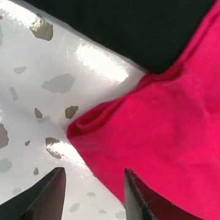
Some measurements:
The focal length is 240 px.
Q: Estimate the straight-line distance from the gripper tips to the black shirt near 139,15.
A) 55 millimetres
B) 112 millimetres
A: B
